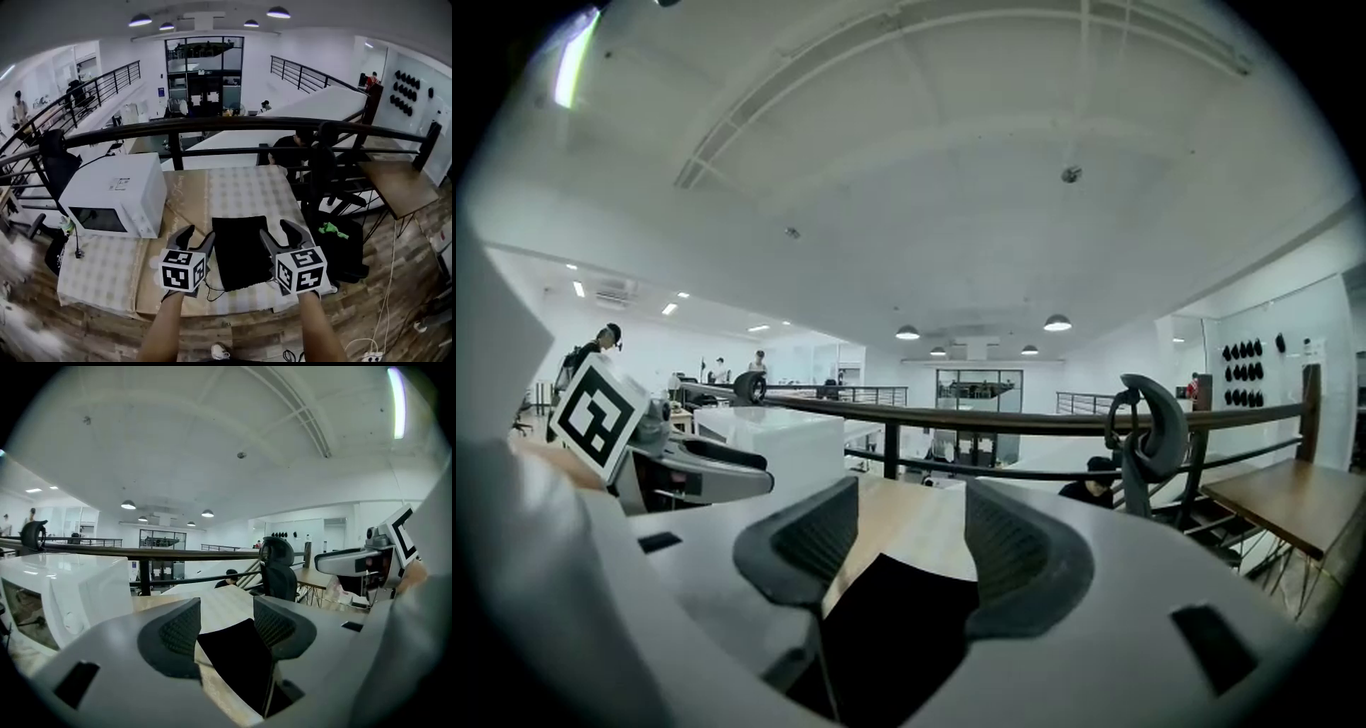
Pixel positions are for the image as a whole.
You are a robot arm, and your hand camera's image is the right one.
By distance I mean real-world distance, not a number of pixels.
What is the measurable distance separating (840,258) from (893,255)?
886 millimetres

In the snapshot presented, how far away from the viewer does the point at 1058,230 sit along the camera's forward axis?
2.366 m

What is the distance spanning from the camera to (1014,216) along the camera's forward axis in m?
2.335

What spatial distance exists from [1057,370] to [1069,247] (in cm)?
434.6

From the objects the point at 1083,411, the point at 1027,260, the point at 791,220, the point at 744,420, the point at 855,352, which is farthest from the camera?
the point at 855,352

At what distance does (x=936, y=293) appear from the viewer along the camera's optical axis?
14.488 ft

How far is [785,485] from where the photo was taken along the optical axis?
0.423 m

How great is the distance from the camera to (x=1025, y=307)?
176.94 inches

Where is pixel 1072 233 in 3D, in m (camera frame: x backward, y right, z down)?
(-2.354, 2.351, -2.024)

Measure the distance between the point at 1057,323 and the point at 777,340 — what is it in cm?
798.6

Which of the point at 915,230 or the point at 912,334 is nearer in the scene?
the point at 915,230

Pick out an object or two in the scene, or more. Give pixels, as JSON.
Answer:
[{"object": "bag", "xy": [881, 625]}]

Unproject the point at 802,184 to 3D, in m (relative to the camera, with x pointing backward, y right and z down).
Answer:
(-1.868, -1.254, -2.207)

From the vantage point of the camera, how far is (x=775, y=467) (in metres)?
0.404

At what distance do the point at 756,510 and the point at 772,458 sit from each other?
4.91 inches

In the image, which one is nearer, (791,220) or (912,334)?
(791,220)

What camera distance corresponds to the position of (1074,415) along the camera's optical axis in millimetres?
673

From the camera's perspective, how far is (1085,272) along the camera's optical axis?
9.869ft
